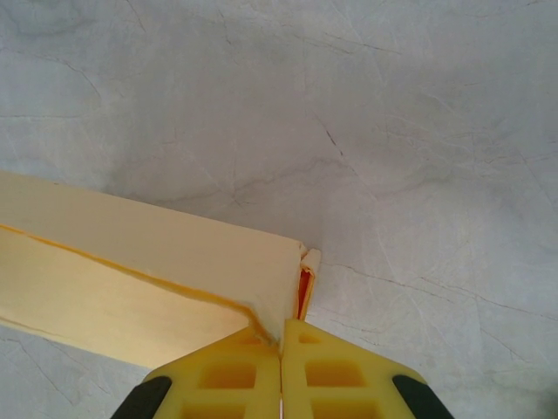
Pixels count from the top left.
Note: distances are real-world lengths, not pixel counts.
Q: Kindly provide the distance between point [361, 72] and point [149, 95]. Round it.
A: 14 centimeters
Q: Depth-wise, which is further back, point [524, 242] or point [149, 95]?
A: point [149, 95]
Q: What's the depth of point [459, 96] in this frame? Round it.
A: 19 centimeters
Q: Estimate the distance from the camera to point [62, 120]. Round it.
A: 24 centimeters
